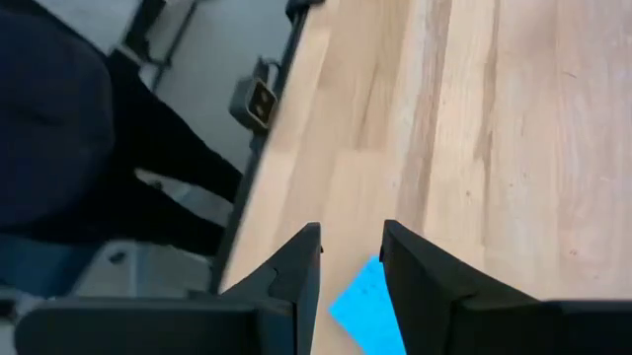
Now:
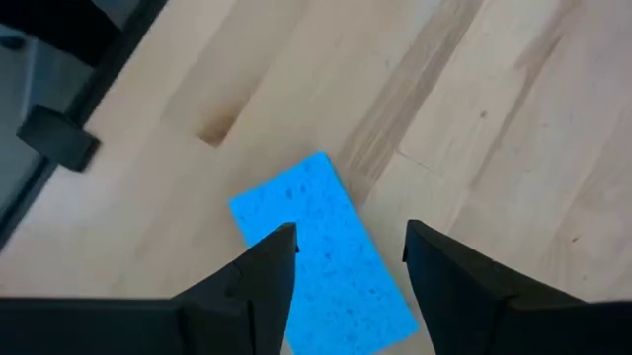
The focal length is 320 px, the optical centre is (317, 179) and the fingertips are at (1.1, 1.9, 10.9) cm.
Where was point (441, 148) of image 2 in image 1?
[452, 224]
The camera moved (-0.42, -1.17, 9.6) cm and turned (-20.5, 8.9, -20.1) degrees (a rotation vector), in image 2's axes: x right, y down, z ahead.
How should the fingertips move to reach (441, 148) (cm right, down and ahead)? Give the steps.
Same point in image 1: (452, 224)
Lens distortion: small
Without the rotation = (452, 224) rotated by (20.5, -8.9, 20.1) degrees = (394, 144)
Parallax in x = 394 - 441 = -47 px
Pixels from centre = 394 - 317 = 77 px
Depth = (focal length * move right - pixels from centre * move ahead) / parallax = (320 * (-0.42) - 77 * 9.6) / (-47) = (-134.4 - 739.2) / (-47) = -873.6 / (-47) = 18.6 cm
Right of the camera = (x - centre x) * depth / focal length = (441 - 317) * 18.6 / 320 = 7.2 cm
Down from the camera = (y - centre y) * depth / focal length = (148 - 179) * 18.6 / 320 = -1.8 cm
From the fingertips = (right, down, depth) - fingertips = (7.2, -1.8, 18.6) - (1.1, 1.9, 10.9) = (6.1, -3.7, 7.7) cm
Is that point where the fingertips would close? no
